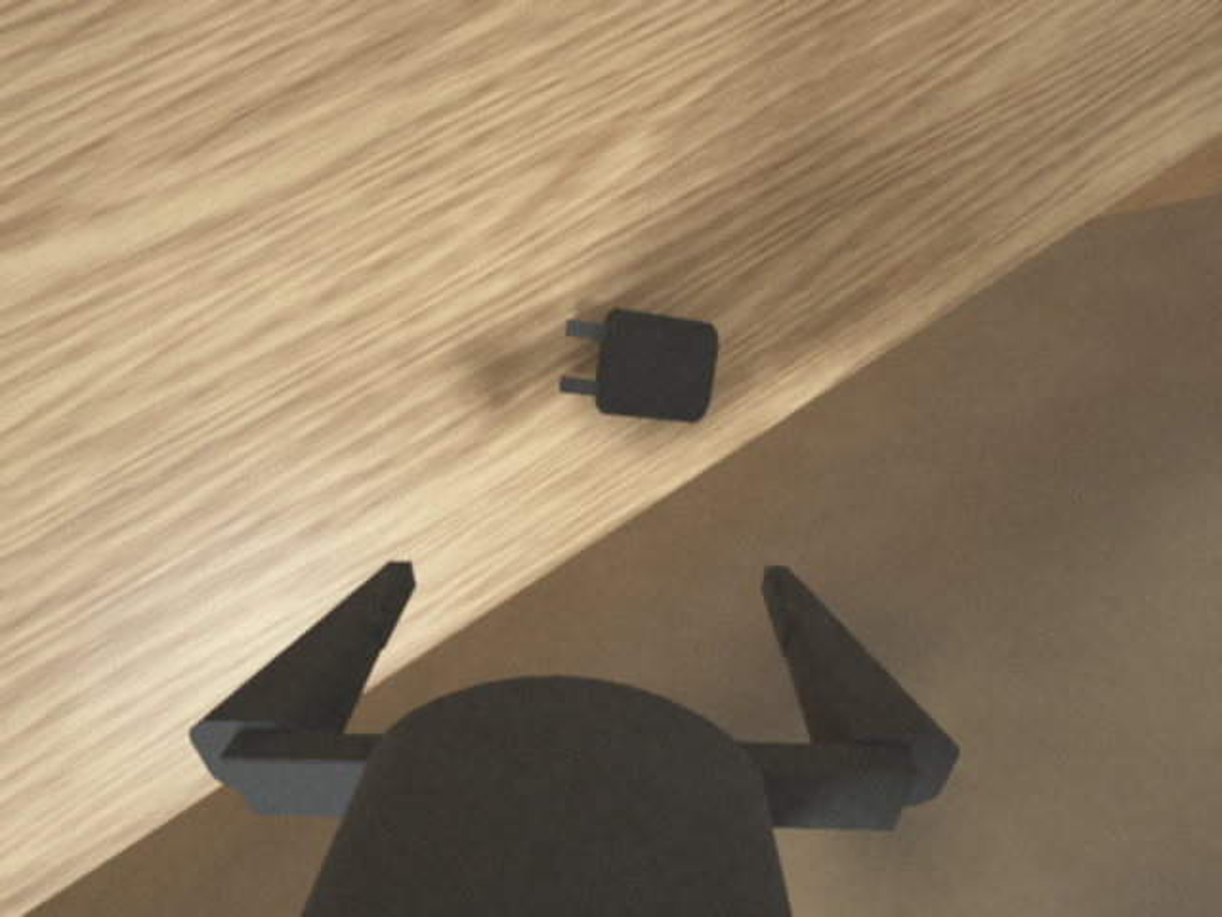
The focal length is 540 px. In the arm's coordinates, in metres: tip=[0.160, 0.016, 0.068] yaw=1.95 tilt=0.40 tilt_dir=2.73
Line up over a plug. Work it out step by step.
Plug: at (648, 365)
Going straight down, the gripper lands at: (543, 494)
Offset right in the picture ≈ 0.038 m
Offset up in the picture ≈ 0.056 m
Picture right, in the arm's axes = (cos(yaw), sin(yaw)) = (cos(1.95), sin(1.95)) = (-0.370, 0.929)
Picture up, in the arm's axes = (-sin(yaw), cos(yaw)) = (-0.929, -0.370)
Move = offset right × picture right + offset up × picture up = 0.038 × (-0.370, 0.929) + 0.056 × (-0.929, -0.370) = (-0.066, 0.015) m
Goal = tip + move = (0.160, 0.016) + (-0.066, 0.015) = (0.094, 0.031) m
Length of the move = √((-0.066)² + 0.015²) = 0.068 m
Lined up before the move (within 0.02 m)? 0.068 ≥ 0.02, so no
